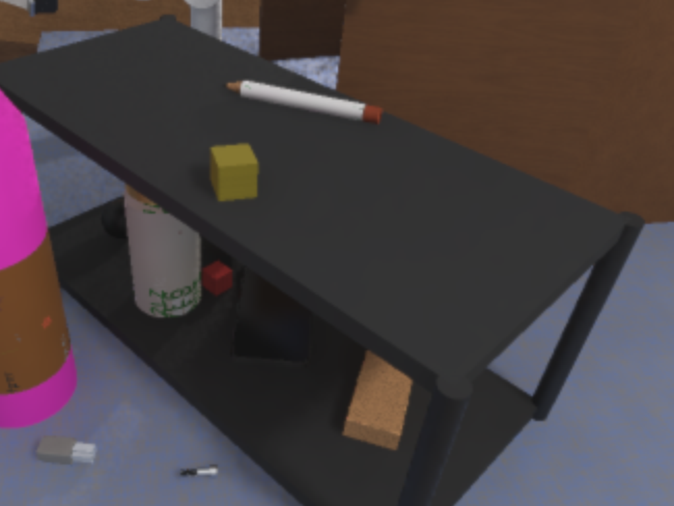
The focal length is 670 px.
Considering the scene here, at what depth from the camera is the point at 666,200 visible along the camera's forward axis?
80.2 cm

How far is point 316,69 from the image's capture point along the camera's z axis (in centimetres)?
108.4

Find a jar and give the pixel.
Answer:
(162,258)

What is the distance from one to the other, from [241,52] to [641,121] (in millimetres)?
411

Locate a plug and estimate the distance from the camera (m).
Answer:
(65, 451), 0.463 m

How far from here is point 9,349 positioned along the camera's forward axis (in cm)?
43.9

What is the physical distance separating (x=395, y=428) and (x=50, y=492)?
9.97 inches

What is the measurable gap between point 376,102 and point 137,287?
11.90 inches

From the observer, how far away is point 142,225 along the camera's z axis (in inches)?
20.27

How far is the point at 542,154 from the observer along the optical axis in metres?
0.718

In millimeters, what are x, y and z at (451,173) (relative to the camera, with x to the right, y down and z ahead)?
(76, -55, 474)

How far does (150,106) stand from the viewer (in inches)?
20.04

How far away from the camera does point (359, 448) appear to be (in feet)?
1.640

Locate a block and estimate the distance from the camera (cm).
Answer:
[233, 173], 40.8 cm

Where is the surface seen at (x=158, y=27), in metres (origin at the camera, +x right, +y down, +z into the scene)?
(-0.176, -0.219, 0.640)

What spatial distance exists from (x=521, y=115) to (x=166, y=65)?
350mm

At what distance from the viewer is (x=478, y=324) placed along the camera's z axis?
0.354 m
